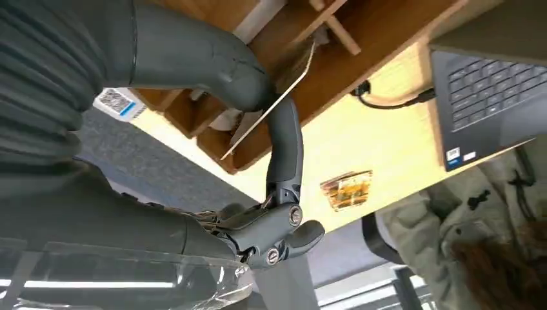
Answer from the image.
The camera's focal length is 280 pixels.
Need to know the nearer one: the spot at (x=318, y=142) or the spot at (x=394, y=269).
the spot at (x=318, y=142)
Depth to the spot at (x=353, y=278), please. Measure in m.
3.25 m
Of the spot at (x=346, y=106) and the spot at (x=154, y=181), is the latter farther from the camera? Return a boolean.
true
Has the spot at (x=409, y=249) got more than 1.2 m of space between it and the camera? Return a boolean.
false
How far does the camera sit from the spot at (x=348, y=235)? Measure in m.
2.44 m
